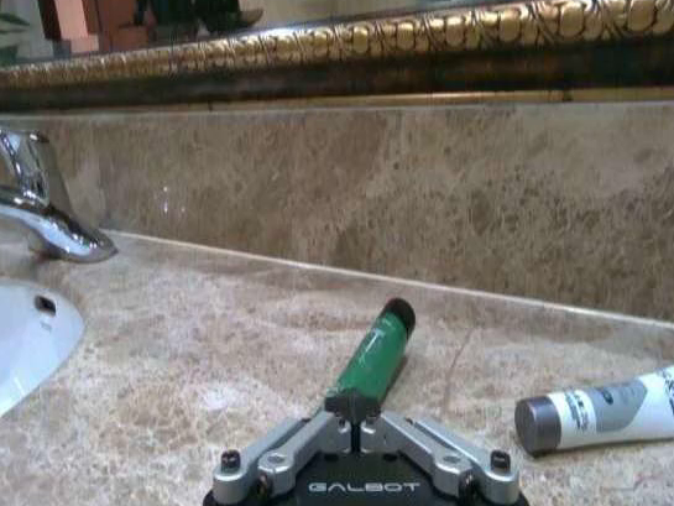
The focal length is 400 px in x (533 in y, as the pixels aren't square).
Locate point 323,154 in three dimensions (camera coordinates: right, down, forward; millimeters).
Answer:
(-14, -73, 403)

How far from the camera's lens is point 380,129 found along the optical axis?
0.373 metres

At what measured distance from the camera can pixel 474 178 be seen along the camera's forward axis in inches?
13.63

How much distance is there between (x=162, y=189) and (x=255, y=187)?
146 millimetres

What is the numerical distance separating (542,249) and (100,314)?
0.395m

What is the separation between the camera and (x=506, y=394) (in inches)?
10.01

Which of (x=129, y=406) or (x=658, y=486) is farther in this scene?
(x=129, y=406)

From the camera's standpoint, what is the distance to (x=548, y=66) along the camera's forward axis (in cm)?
30.4

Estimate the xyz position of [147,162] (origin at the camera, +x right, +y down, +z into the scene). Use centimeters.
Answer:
(-24.2, -8.6, 51.0)

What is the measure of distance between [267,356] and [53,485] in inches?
5.56

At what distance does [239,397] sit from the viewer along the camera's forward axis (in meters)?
0.263

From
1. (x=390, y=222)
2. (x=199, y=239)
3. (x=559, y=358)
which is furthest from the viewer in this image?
(x=199, y=239)

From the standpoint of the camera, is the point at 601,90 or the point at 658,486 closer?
the point at 658,486

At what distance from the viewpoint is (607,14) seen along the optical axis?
0.904 ft

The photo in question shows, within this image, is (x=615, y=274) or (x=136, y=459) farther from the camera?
(x=615, y=274)

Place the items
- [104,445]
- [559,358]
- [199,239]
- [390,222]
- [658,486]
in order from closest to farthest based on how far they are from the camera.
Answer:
[658,486], [104,445], [559,358], [390,222], [199,239]

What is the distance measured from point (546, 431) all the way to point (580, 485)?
0.023 metres

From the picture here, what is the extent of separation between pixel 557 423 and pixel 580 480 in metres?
0.022

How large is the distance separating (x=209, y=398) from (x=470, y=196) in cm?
24.4

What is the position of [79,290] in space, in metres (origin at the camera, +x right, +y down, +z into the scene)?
(-0.276, 0.030, 0.420)

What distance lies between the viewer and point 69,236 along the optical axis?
1.586 ft

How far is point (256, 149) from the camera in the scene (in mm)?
435

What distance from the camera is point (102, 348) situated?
322 millimetres
